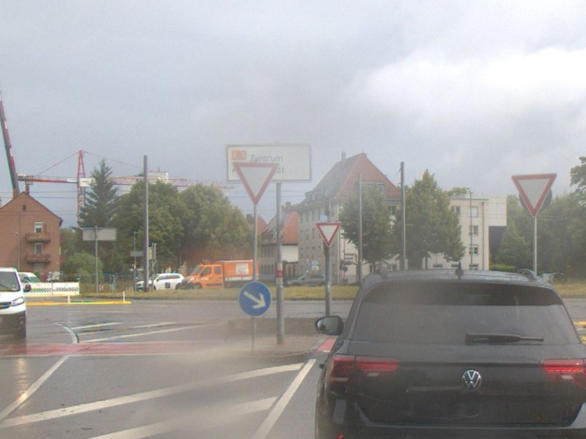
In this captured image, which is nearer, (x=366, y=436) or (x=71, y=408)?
(x=366, y=436)

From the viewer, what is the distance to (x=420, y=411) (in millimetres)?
5596

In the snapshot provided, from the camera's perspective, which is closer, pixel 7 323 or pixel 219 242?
pixel 219 242

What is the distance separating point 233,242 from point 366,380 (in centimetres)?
1258

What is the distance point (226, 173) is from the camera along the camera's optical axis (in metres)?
22.1

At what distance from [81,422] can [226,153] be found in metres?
11.7

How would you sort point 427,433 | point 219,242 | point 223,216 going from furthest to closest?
point 223,216, point 219,242, point 427,433

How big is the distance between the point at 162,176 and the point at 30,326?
9764mm

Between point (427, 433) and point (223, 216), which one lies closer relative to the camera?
point (427, 433)

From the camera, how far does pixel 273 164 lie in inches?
883

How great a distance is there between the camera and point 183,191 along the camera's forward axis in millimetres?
22455

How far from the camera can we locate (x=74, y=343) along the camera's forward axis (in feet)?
85.6

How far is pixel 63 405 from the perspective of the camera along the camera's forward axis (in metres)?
12.9

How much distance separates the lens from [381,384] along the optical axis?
5687 millimetres

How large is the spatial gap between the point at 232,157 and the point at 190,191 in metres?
1.15

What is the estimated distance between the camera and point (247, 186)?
1835 cm

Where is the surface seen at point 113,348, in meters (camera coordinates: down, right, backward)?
(2.76, -3.99, -23.40)

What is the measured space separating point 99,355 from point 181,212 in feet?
15.3

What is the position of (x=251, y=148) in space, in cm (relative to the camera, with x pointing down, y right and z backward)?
(-146, -88, -2249)

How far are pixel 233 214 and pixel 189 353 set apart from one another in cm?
468

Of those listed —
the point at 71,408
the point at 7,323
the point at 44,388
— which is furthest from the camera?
the point at 7,323

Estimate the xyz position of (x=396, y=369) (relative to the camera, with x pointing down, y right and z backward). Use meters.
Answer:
(0.79, 0.57, -5.59)

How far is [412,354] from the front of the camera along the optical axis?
18.5 feet
